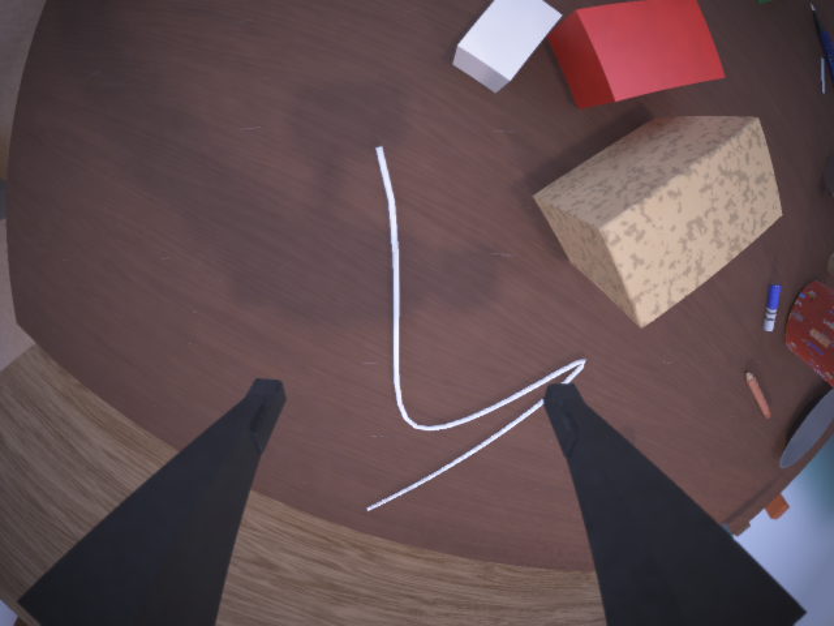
Input: From the jaws, how far left or right is the pen at (757, 394)?
1. left by 34.0 centimetres
2. right by 34.0 centimetres
Output: 2.
Input: From the jaws, how far left or right is the surface at (481, 55)?
1. right by 2.7 centimetres
2. left by 2.7 centimetres
Output: 1.
Input: From the jaws, how far left or right is the block at (633, 50)?
1. right by 9.5 centimetres
2. left by 9.5 centimetres
Output: 1.
Input: From the jaws, how far left or right is the box at (665, 208)?
1. left by 8.6 centimetres
2. right by 8.6 centimetres
Output: 2.
Input: From the jaws, how far left or right is the block at (503, 41)?
1. right by 3.7 centimetres
2. left by 3.7 centimetres
Output: 1.
Input: From the jaws, how far left or right is the battery at (772, 305)?
1. left by 29.6 centimetres
2. right by 29.6 centimetres
Output: 2.
